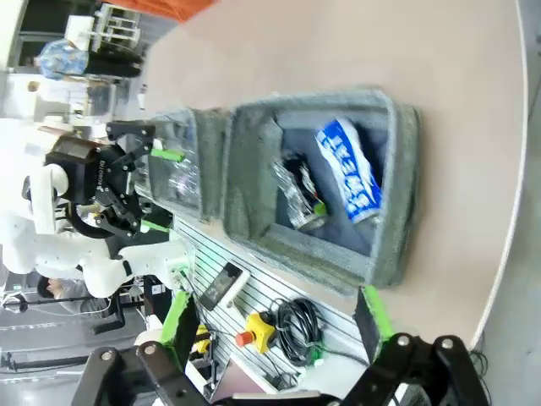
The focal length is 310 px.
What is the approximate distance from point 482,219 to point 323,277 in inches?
7.81

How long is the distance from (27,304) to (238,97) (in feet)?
8.098

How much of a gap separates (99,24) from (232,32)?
4.969 meters

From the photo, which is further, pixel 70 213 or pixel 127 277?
pixel 127 277

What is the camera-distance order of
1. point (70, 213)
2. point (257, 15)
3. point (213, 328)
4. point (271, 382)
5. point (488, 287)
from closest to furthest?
1. point (488, 287)
2. point (70, 213)
3. point (257, 15)
4. point (271, 382)
5. point (213, 328)

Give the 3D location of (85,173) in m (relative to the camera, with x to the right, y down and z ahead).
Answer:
(-0.217, -0.042, 0.308)

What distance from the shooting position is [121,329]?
3.974 m

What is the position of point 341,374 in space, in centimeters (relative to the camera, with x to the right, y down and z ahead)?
(13.3, 31.0, 50.5)

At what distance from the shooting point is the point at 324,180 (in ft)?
1.418

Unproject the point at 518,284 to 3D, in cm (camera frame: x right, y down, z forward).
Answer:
(90.7, 27.4, 82.5)

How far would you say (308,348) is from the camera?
63.1 centimetres

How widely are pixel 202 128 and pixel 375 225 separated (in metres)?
0.349

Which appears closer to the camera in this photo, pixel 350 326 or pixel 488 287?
pixel 488 287

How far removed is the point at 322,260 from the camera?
41.9 cm

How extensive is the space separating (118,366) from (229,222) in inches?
16.40

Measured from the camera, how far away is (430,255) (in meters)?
0.320

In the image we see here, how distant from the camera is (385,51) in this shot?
343mm

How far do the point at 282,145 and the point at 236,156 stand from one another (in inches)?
3.08

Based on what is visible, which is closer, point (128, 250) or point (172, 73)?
point (172, 73)

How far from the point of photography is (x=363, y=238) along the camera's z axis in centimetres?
38.2

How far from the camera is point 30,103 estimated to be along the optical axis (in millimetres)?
4012

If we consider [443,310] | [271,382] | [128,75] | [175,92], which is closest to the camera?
[443,310]

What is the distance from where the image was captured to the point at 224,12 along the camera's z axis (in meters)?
0.631
